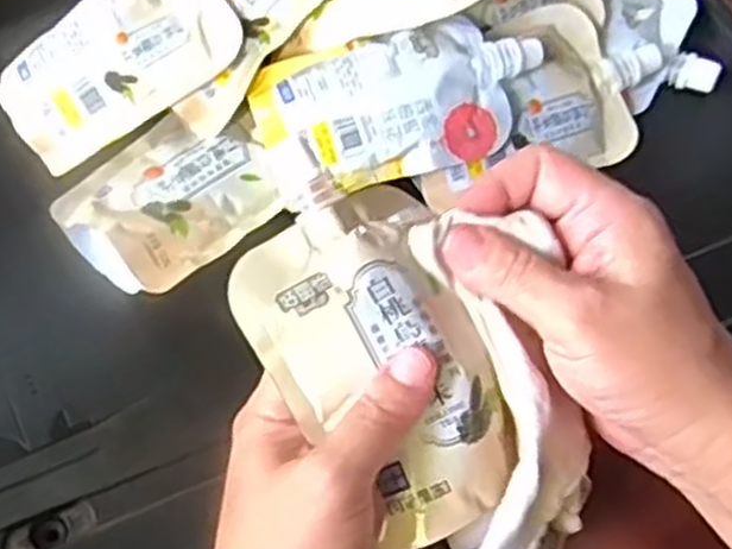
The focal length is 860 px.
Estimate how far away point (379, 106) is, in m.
0.432
